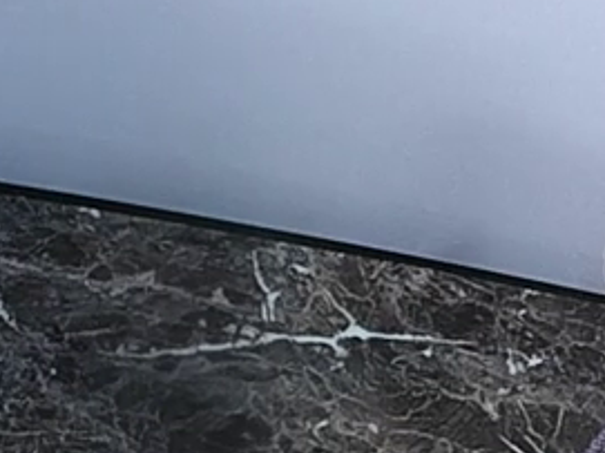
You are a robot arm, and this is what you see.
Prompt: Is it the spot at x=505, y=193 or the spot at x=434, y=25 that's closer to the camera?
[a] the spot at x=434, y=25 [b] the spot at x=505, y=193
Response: a

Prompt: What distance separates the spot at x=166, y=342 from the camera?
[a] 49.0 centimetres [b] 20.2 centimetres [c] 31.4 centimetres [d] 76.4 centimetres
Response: a

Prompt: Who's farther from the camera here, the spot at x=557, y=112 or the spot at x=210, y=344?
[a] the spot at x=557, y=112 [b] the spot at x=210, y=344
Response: a

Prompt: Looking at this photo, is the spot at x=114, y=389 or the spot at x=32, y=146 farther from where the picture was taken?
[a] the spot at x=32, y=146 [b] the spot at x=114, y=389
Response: a

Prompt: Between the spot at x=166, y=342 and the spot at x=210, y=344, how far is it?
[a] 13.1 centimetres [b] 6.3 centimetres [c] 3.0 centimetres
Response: c

